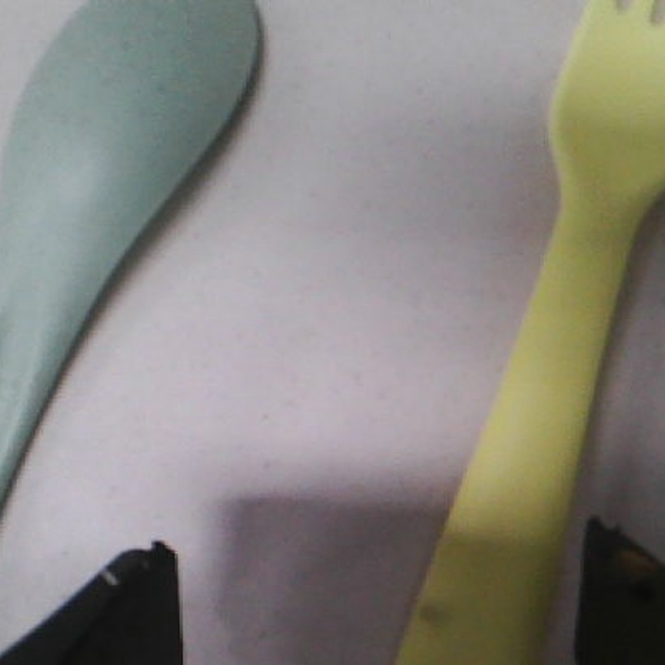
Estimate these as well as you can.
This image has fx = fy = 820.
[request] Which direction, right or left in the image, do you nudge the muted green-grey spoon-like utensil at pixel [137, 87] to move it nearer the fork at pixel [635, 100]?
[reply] right
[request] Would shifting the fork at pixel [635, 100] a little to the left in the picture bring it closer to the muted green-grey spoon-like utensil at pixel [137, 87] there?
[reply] yes
